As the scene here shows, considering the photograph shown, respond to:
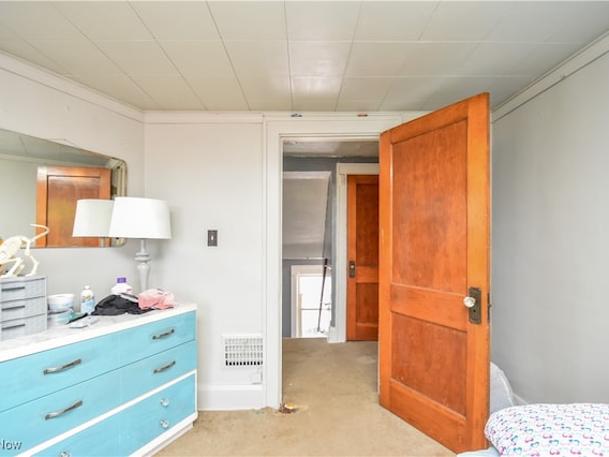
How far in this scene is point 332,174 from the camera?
3.67 metres

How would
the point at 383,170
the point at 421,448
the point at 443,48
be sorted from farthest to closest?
the point at 383,170
the point at 421,448
the point at 443,48

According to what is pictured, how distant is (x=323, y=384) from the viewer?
2594 mm

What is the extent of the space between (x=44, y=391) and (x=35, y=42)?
156cm

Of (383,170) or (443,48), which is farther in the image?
(383,170)

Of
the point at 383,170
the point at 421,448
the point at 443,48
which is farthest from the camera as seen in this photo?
the point at 383,170

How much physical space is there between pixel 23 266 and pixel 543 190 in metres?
2.79

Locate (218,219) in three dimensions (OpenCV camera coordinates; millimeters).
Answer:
(-647, -69, 2272)

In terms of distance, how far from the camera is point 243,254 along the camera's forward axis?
2.27 metres

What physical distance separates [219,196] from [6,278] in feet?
4.10

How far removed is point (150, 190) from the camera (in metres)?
2.27

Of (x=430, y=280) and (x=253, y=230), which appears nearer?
(x=430, y=280)

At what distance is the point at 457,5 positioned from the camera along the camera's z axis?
3.92 feet

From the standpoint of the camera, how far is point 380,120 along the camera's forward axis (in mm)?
2263

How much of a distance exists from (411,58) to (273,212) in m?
1.29

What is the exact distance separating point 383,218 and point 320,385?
5.01 feet

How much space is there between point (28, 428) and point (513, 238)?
9.10ft

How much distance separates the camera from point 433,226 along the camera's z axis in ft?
6.08

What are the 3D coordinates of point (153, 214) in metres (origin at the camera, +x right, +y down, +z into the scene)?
(-0.91, -0.09, 1.83)

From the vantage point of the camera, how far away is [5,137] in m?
1.52

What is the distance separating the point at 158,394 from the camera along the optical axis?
171 centimetres

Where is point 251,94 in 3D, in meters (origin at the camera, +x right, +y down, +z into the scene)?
(-0.34, -0.86, 1.95)

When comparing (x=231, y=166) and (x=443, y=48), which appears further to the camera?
(x=231, y=166)
